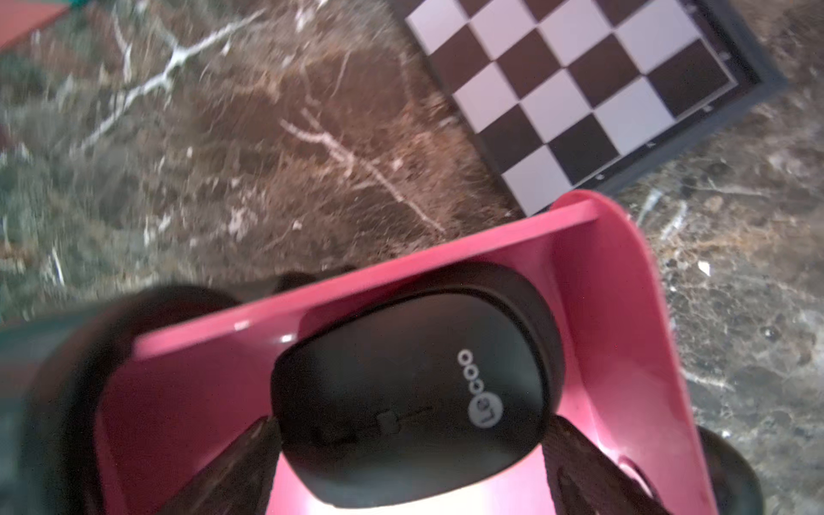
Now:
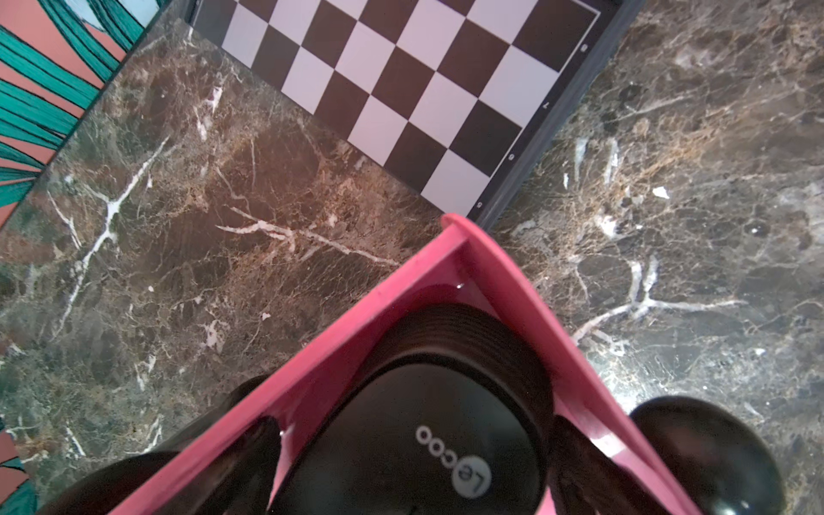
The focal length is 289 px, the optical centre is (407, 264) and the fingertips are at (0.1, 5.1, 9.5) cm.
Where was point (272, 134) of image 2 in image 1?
[369, 56]
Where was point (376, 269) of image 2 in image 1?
[420, 227]
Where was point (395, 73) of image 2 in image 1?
[525, 52]
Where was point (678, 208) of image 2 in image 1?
[713, 288]
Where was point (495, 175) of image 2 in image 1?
[577, 188]
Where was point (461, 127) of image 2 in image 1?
[565, 130]
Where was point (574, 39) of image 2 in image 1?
[701, 96]
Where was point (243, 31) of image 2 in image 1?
out of view
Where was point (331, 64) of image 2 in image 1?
[467, 14]
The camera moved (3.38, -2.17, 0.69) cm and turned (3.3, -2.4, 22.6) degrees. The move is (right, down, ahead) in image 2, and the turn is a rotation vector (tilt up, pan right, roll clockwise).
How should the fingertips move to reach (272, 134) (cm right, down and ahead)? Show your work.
Match in image 1: (369, 56)
Lens distortion: small, but non-square pixels can throw off triangulation
Depth ≈ 22.9 cm
Right of the camera ≈ -10.8 cm
Down from the camera ≈ -9.6 cm
Offset = (right, down, depth) − fingertips = (-10.8, -9.6, 22.9) − (0.1, 5.1, 9.5) = (-10.9, -14.7, 13.4) cm
If I closed now, would that point be between the fingertips? no
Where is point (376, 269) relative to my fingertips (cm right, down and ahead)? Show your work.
Match in image 1: (420, 227)
Lens distortion: small
Without the rotation = (420, 227) rotated by (-3.3, 2.4, -22.6) degrees = (420, 239)
Shift in x = 420 − 376 = 44 px
Pixels from centre = 420 − 407 = 13 px
Depth = (focal length × move right − pixels from centre × move ahead) ÷ shift = (289 × 3.38 − 13 × 0.69) ÷ 44 = (976.82 − 8.97) ÷ 44 = 967.85 ÷ 44 = 22.0 cm
Right of the camera = (x − centre x) × depth ÷ focal length = (376 − 407) × 22.0 ÷ 289 = -2.4 cm
Down from the camera = (y − centre y) × depth ÷ focal length = (269 − 264) × 22.0 ÷ 289 = 0.4 cm
Offset = (right, down, depth) − fingertips = (-2.4, 0.4, 22.0) − (0.1, 5.1, 9.5) = (-2.5, -4.7, 12.5) cm
If I closed now, would that point be between the fingertips? no
